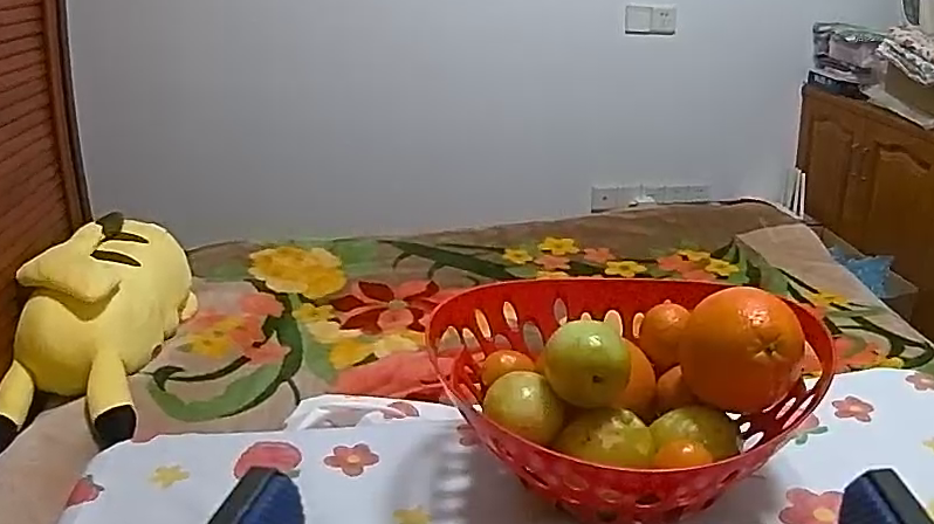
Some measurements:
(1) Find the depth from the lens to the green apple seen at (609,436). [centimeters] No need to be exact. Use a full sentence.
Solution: Measured from the camera, the green apple seen at (609,436) is 39 centimetres away.
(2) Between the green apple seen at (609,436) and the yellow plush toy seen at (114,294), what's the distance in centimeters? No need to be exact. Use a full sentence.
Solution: The distance separating the green apple seen at (609,436) and the yellow plush toy seen at (114,294) is roughly 85 centimetres.
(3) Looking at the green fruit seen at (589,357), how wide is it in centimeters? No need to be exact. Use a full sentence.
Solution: The green fruit seen at (589,357) is approximately 5 centimetres in width.
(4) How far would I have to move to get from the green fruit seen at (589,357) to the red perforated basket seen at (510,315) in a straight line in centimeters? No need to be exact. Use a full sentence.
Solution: The distance separating the green fruit seen at (589,357) and the red perforated basket seen at (510,315) is roughly 12 centimetres.
